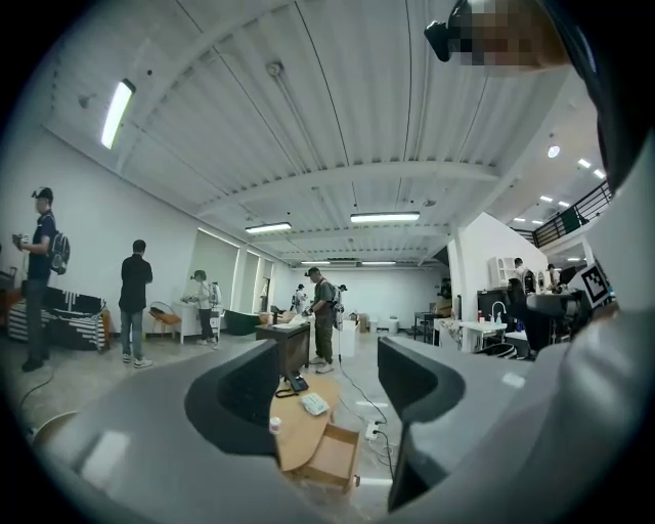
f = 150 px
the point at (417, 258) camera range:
4.61 metres
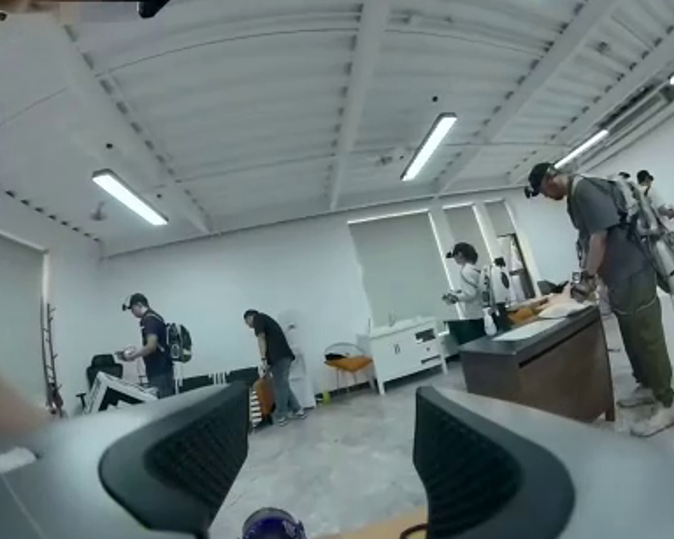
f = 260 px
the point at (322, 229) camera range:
3.99 metres
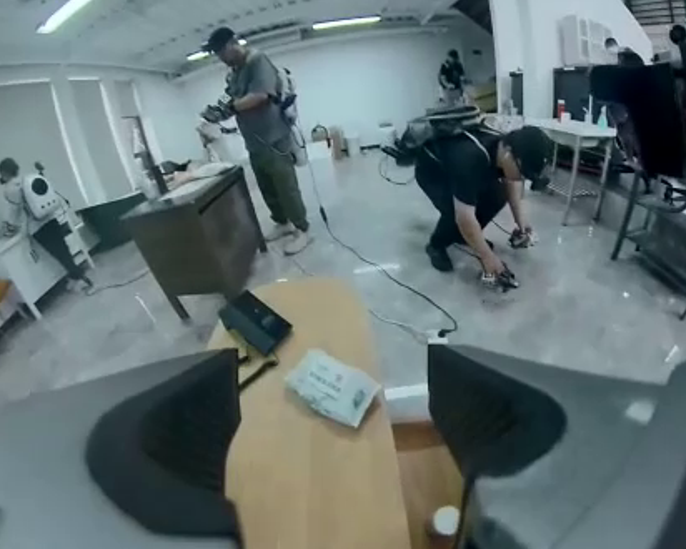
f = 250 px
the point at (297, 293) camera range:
0.87 metres
